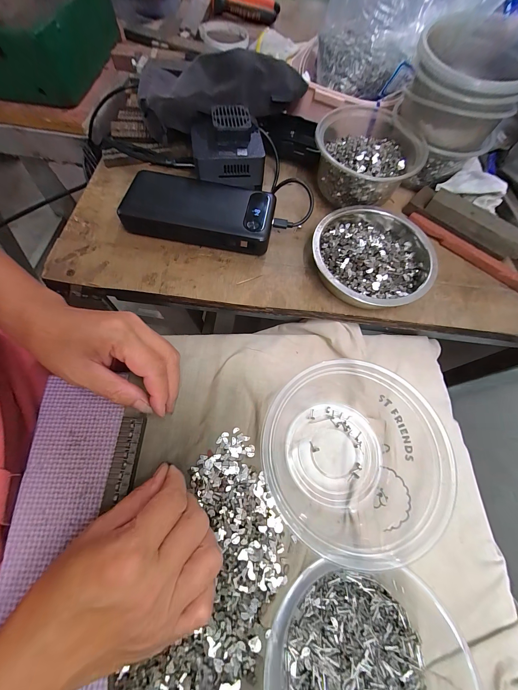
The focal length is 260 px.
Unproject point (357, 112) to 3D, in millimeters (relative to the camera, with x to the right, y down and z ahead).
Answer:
(111, -262, 294)

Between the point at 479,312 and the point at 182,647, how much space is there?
14.98 inches

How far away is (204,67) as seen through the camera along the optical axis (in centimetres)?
28.9

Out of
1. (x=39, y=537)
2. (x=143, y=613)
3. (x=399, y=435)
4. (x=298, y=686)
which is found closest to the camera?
(x=143, y=613)

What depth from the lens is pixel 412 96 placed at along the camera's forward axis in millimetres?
263

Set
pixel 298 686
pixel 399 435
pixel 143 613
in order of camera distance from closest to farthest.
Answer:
pixel 143 613 → pixel 298 686 → pixel 399 435

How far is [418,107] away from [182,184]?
25.6 cm

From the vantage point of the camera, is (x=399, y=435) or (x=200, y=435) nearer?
(x=200, y=435)

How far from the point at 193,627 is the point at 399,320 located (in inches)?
11.23

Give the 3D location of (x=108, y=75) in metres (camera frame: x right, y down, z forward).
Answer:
(-0.279, -0.503, 0.486)

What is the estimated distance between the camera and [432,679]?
185 mm

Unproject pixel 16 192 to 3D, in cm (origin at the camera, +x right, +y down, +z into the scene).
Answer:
(-130.2, -81.8, 140.1)

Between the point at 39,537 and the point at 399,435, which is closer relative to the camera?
the point at 39,537

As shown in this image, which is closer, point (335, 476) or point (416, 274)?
point (335, 476)

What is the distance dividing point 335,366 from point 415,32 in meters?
0.39

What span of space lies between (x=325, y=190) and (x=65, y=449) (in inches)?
14.63

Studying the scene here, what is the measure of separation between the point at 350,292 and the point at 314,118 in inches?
10.27

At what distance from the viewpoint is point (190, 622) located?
0.501 feet

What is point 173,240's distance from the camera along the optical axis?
0.930 feet

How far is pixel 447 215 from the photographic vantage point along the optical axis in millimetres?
292

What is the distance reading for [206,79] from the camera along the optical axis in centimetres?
29.1

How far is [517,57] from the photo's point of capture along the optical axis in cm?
25.3

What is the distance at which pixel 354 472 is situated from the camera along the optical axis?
0.23 m
